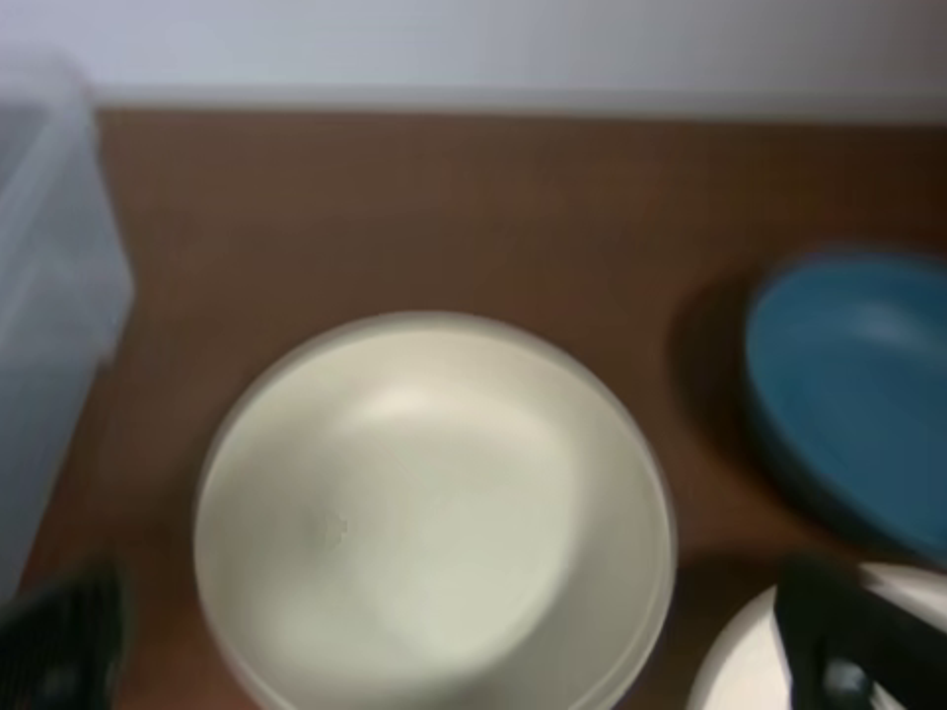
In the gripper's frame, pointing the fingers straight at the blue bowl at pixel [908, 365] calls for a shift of 30 centimeters to the right and 10 centimeters down.
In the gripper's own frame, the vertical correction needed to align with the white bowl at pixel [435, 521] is 14 centimeters down.
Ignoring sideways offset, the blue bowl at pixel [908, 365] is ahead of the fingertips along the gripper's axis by 29 centimeters.
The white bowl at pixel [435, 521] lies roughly 23 centimeters from the fingertips.
